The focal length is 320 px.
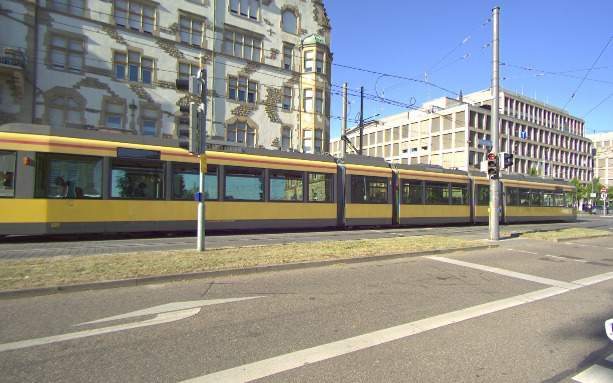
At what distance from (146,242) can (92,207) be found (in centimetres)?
198

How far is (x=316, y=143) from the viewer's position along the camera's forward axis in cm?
3025

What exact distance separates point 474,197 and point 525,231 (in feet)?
22.3

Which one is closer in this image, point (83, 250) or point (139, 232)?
point (83, 250)

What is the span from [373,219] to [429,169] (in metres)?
4.90

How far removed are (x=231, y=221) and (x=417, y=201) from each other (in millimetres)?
10185

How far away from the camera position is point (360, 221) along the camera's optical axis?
15203 millimetres

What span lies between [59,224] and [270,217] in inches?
263

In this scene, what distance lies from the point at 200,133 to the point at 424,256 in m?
6.06

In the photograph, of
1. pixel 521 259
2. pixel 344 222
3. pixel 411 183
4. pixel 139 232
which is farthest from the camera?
pixel 411 183

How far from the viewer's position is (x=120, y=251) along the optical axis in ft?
25.9

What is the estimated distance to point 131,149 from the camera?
1032cm

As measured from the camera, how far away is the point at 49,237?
9.97 m

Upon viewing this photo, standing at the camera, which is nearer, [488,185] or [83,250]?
[83,250]

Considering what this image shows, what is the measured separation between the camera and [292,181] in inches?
636

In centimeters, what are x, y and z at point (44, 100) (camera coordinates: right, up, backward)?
(-1657, 553, -2061)

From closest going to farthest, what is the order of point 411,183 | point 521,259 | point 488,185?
1. point 521,259
2. point 488,185
3. point 411,183

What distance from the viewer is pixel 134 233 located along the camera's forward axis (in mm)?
10741

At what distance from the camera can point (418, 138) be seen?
233 feet

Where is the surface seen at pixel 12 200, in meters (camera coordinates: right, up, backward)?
(-8.10, -0.25, -8.94)

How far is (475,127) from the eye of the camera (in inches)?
2491

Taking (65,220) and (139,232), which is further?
(139,232)

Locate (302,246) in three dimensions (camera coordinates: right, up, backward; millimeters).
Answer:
(-105, -1304, -7948)
